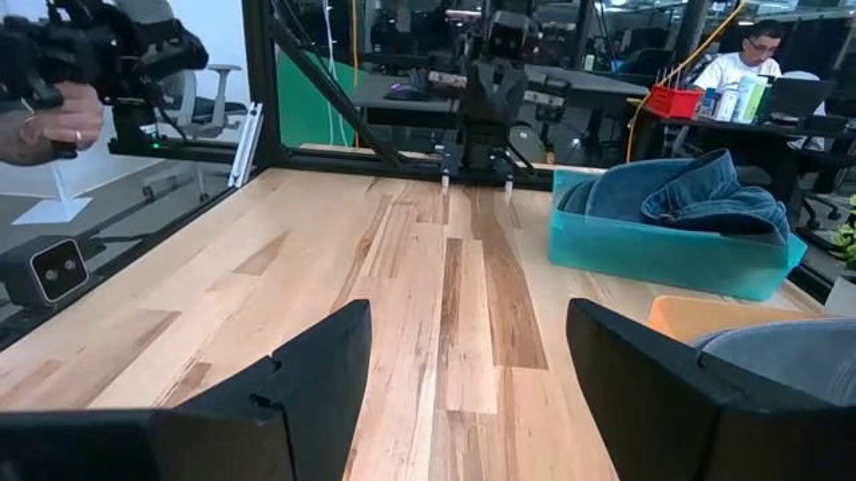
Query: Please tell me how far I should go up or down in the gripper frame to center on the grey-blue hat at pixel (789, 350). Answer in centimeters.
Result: down: 11.7 cm
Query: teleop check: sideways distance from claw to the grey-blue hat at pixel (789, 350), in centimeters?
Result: right: 23.0 cm
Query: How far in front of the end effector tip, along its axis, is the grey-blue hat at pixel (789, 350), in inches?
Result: approximately 6.0 in
